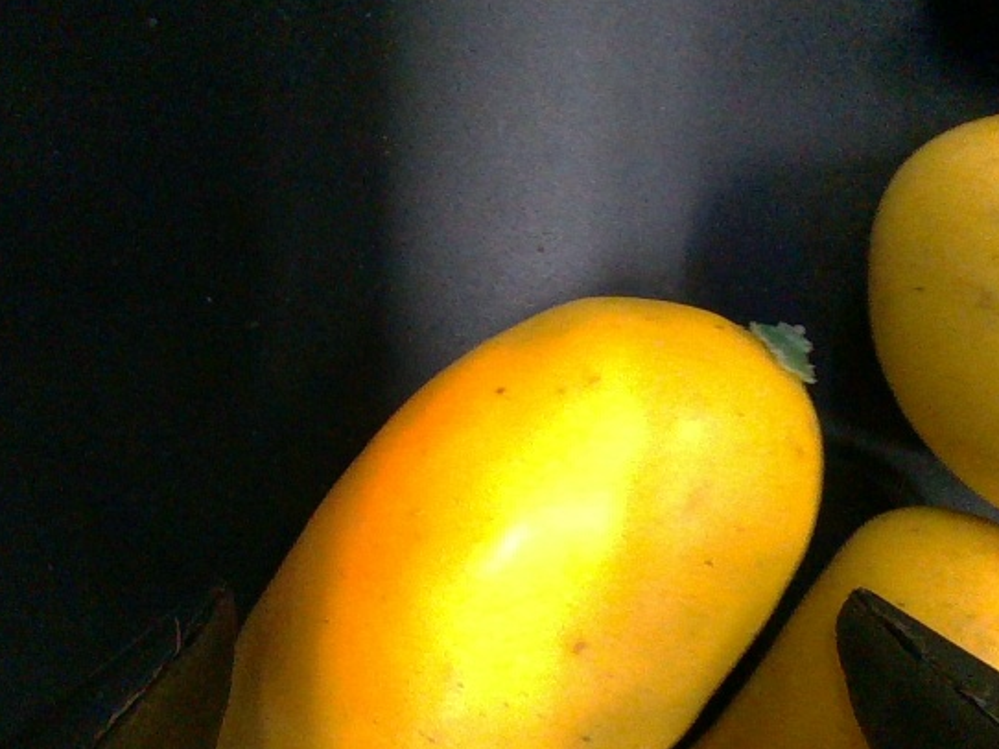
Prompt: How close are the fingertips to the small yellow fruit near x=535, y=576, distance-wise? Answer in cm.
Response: 1.9 cm

